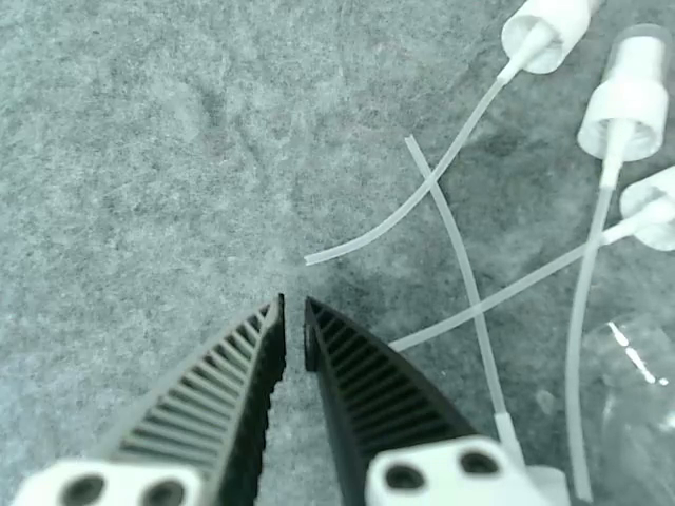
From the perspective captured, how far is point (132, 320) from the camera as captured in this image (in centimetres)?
15.3

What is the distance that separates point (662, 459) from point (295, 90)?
16.1cm

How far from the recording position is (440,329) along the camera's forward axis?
149 millimetres

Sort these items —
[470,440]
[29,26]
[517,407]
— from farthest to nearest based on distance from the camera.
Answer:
[29,26], [517,407], [470,440]

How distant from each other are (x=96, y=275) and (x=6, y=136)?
6.3cm

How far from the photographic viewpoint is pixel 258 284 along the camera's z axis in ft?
0.503

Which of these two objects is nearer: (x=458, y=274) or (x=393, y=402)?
(x=393, y=402)

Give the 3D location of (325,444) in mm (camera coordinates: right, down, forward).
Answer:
(-4, 56, 144)

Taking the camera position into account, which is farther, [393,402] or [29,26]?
[29,26]

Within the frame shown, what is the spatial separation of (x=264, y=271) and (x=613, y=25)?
0.480 ft

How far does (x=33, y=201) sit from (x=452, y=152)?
0.470ft

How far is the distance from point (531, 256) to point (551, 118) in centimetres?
4.8

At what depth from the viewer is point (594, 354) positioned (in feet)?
0.471

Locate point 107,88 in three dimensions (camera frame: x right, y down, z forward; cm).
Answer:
(-8.1, -6.1, 16.9)

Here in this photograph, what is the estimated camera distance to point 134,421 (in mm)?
90

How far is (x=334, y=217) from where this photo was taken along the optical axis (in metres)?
0.156

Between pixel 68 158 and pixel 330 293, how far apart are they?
0.103 metres

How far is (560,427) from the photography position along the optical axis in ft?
0.466

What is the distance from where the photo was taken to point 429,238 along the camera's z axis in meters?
0.153

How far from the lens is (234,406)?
0.093m

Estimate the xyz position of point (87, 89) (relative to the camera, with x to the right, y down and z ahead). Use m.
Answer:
(-0.089, -0.060, 0.170)

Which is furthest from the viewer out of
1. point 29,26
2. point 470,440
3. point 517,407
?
point 29,26

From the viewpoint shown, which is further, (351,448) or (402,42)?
(402,42)
